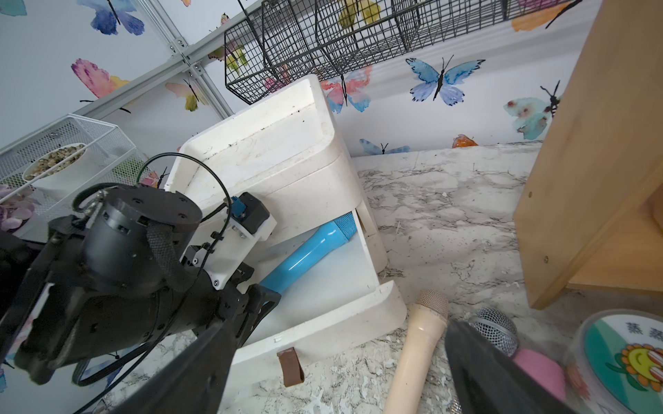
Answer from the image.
[INFO] depth of the blue microphone: 327 mm
